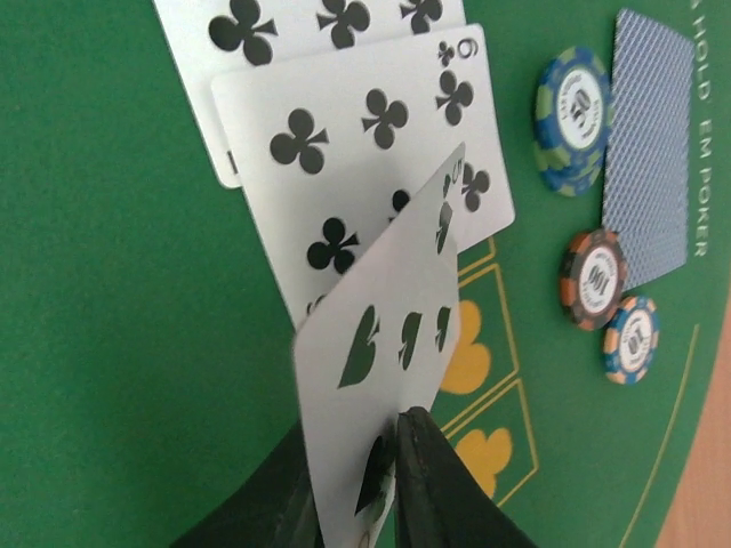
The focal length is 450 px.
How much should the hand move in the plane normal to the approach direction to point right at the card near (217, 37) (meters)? 0.032 m left, then 0.076 m up.
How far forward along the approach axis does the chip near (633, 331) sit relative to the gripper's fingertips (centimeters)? 9.4 cm.
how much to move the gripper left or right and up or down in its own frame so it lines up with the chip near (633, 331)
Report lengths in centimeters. 11.4 cm right, then 3.5 cm down.
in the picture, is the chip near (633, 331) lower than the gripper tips No.
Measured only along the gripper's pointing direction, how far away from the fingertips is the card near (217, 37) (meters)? 0.032 m.
